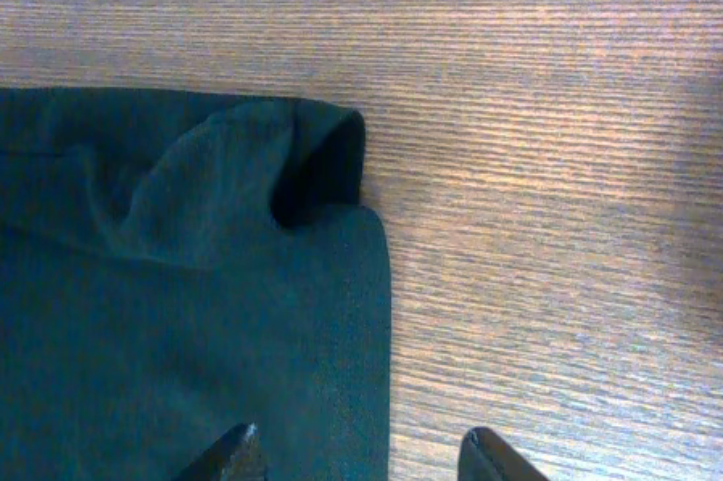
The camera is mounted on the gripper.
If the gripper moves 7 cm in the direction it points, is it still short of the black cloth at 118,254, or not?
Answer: yes
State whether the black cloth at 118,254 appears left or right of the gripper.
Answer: Pretty sure it's left.
